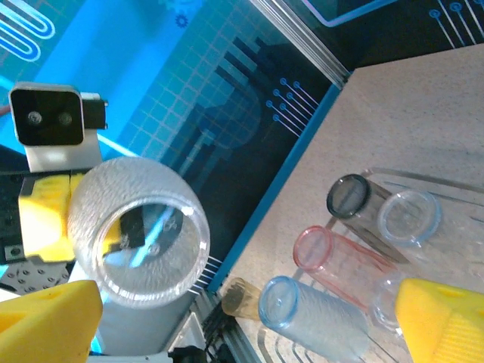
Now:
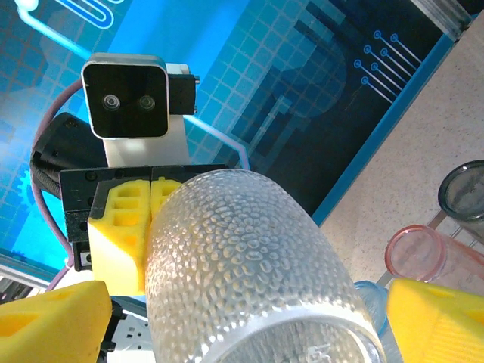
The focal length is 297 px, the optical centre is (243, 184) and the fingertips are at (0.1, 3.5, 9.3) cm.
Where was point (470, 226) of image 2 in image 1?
[348, 222]
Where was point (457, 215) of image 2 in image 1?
[339, 215]
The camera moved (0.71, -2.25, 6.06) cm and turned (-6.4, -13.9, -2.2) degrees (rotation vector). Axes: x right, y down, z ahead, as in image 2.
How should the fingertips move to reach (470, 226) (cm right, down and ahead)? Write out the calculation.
Match in image 1: (348, 222)
Lens distortion: small, but there's too little parallax to triangulate reliably
Estimated depth ≈ 25.9 cm
Right of the camera ≈ 20.1 cm
Down from the camera ≈ 3.7 cm
From the fingertips = (right, down, depth) - fingertips = (20.1, 3.7, 25.9) - (0.1, 3.5, 9.3) = (20.0, 0.2, 16.6) cm
Between the fingers? no
